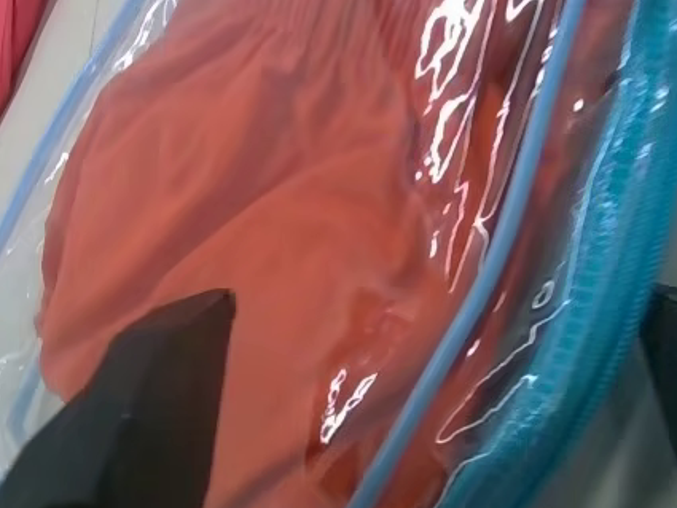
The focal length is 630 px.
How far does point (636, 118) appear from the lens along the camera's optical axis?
0.094 meters

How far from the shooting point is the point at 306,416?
11.1 centimetres

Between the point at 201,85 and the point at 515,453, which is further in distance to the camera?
the point at 201,85

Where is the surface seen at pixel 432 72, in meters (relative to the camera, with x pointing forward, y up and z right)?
(0.125, 0.036, 0.019)

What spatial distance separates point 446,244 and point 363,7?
0.069m

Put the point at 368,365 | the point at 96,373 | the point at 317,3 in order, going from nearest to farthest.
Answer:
the point at 96,373 → the point at 368,365 → the point at 317,3

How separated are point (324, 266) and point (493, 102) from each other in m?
0.045

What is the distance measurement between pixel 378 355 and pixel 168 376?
0.139ft

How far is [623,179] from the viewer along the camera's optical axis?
0.295ft

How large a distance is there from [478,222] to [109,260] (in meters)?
0.106

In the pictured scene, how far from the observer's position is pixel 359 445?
0.104 metres

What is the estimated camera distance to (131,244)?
0.548ft

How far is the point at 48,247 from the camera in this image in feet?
0.605

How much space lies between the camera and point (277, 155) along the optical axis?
151 millimetres

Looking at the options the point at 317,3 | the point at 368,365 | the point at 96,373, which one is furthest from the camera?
the point at 317,3

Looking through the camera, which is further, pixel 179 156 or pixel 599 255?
pixel 179 156

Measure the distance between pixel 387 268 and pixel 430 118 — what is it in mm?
31

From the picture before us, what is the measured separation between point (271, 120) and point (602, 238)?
0.298 feet

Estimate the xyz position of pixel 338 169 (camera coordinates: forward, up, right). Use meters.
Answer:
(0.135, 0.018, 0.000)

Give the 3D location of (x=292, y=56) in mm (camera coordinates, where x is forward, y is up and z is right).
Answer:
(157, 49, -11)

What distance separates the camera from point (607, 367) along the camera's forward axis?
3.45 inches

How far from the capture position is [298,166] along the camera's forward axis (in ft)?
0.477

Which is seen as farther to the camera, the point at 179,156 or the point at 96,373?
the point at 179,156
